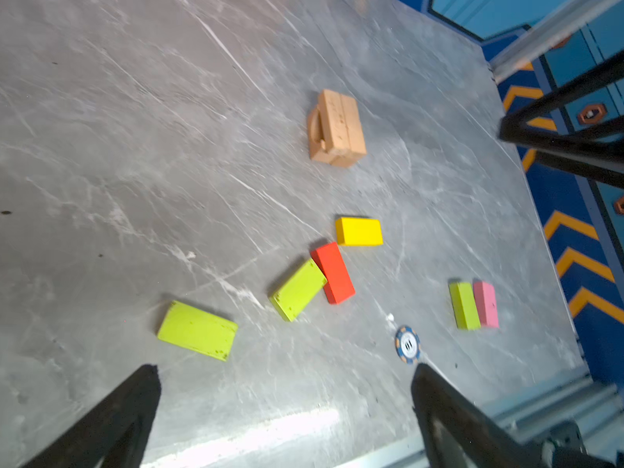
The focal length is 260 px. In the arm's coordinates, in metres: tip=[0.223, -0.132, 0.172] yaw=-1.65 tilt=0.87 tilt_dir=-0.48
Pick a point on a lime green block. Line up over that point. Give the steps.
Lime green block: pixel (192, 328)
Going straight down, the gripper lands at: (208, 347)
Offset right in the picture ≈ -0.015 m
Offset up in the picture ≈ 0.014 m
Picture right, in the arm's axes = (cos(yaw), sin(yaw)) = (cos(-1.65), sin(-1.65)) = (-0.079, -0.997)
Picture up, in the arm's axes = (-sin(yaw), cos(yaw)) = (0.997, -0.079)
Move = offset right * picture right + offset up * picture up = -0.015 * (-0.079, -0.997) + 0.014 * (0.997, -0.079) = (0.015, 0.014) m
Target = tip + move = (0.223, -0.132) + (0.015, 0.014) = (0.238, -0.118) m
Distance to move = sqrt(0.015^2 + 0.014^2) = 0.021 m
Already lined up (within 0.02 m)? 0.021 >= 0.02, so no
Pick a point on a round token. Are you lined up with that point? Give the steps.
Round token: pixel (405, 342)
Going straight down, the gripper lands at: (208, 347)
Offset right in the picture ≈ 0.241 m
Offset up in the picture ≈ -0.005 m
Picture right, in the arm's axes = (cos(yaw), sin(yaw)) = (cos(-1.65), sin(-1.65)) = (-0.079, -0.997)
Picture up, in the arm's axes = (-sin(yaw), cos(yaw)) = (0.997, -0.079)
Move = offset right * picture right + offset up * picture up = 0.241 * (-0.079, -0.997) + (-0.005) * (0.997, -0.079) = (-0.024, -0.240) m
Target = tip + move = (0.223, -0.132) + (-0.024, -0.240) = (0.199, -0.372) m
Distance to move = sqrt((-0.024)^2 + (-0.240)^2) = 0.241 m
Lined up (within 0.02 m)? 0.241 >= 0.02, so no
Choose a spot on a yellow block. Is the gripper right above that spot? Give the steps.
Yellow block: pixel (358, 231)
Going straight down, the gripper lands at: (208, 347)
Offset right in the picture ≈ 0.169 m
Offset up in the picture ≈ 0.117 m
Picture right, in the arm's axes = (cos(yaw), sin(yaw)) = (cos(-1.65), sin(-1.65)) = (-0.079, -0.997)
Picture up, in the arm's axes = (-sin(yaw), cos(yaw)) = (0.997, -0.079)
Move = offset right * picture right + offset up * picture up = 0.169 * (-0.079, -0.997) + 0.117 * (0.997, -0.079) = (0.103, -0.178) m
Target = tip + move = (0.223, -0.132) + (0.103, -0.178) = (0.326, -0.310) m
Distance to move = sqrt(0.103^2 + (-0.178)^2) = 0.206 m
Lined up (within 0.02 m)? 0.206 >= 0.02, so no
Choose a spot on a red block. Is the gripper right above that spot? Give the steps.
Red block: pixel (327, 257)
Going straight down, the gripper lands at: (208, 347)
Offset right in the picture ≈ 0.122 m
Offset up in the picture ≈ 0.082 m
Picture right, in the arm's axes = (cos(yaw), sin(yaw)) = (cos(-1.65), sin(-1.65)) = (-0.079, -0.997)
Picture up, in the arm's axes = (-sin(yaw), cos(yaw)) = (0.997, -0.079)
Move = offset right * picture right + offset up * picture up = 0.122 * (-0.079, -0.997) + 0.082 * (0.997, -0.079) = (0.072, -0.128) m
Target = tip + move = (0.223, -0.132) + (0.072, -0.128) = (0.295, -0.260) m
Distance to move = sqrt(0.072^2 + (-0.128)^2) = 0.147 m
Lined up (within 0.02 m)? 0.147 >= 0.02, so no
